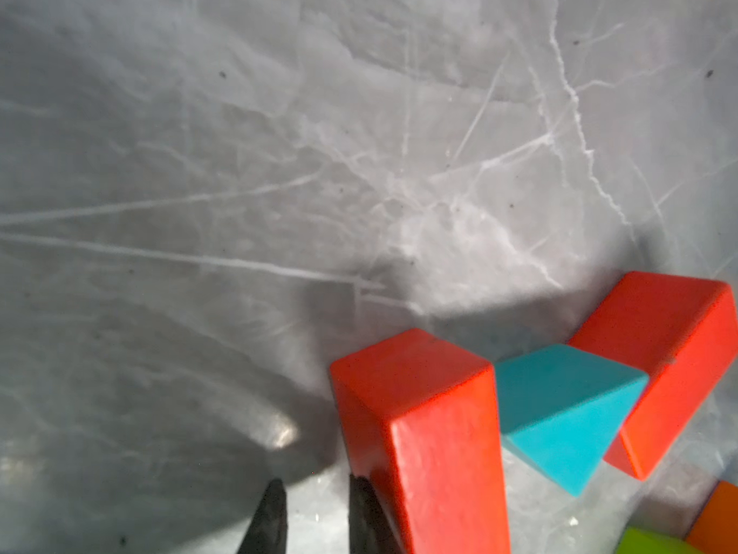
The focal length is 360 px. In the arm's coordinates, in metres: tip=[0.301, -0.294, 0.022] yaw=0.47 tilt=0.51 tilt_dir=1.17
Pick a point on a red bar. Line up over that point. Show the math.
Red bar: pixel (429, 470)
Where the gripper would land: (317, 475)
Gap right in the image ≈ 0.011 m
Gap up in the image ≈ 0.019 m
Image right, in the arm's axes = (cos(yaw), sin(yaw)) = (cos(0.47), sin(0.47)) = (0.892, 0.453)
Image up, in the arm's axes = (-sin(yaw), cos(yaw)) = (-0.453, 0.892)
Move = gap right * image right + gap up * image up = 0.011 * (0.892, 0.453) + 0.019 * (-0.453, 0.892) = (0.001, 0.022) m
Target = tip + move = (0.301, -0.294) + (0.001, 0.022) = (0.302, -0.272) m
Length of the move = sqrt(0.001^2 + 0.022^2) = 0.022 m
Lined up before the move (within 0.02 m)? 0.022 >= 0.02, so no
